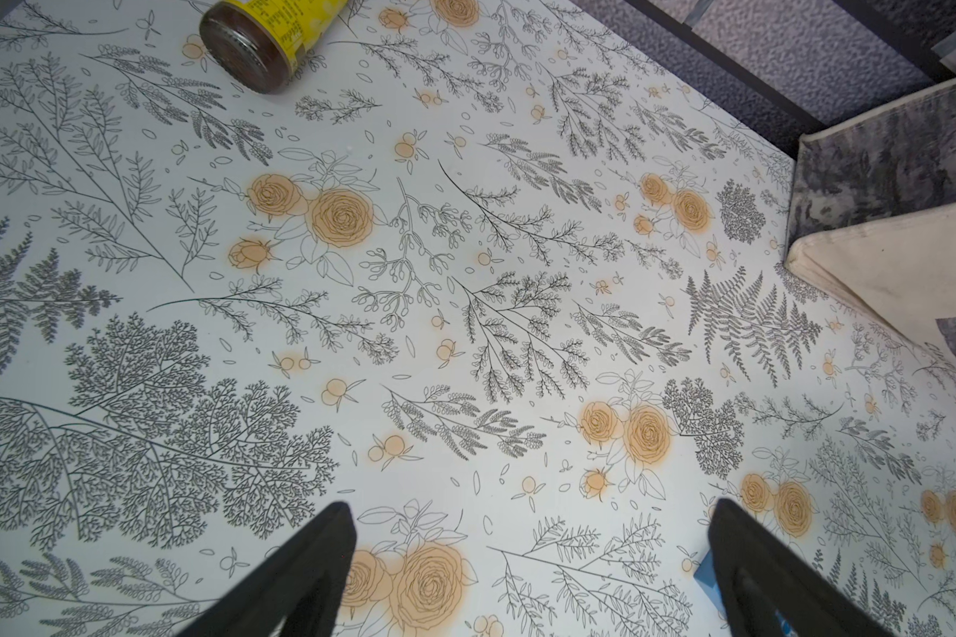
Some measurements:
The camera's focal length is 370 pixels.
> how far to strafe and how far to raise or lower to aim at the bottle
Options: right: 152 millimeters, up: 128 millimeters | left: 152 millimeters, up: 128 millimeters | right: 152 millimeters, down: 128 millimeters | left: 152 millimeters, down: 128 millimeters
left: 152 millimeters, up: 128 millimeters
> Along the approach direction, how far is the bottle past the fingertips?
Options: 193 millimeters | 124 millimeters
193 millimeters
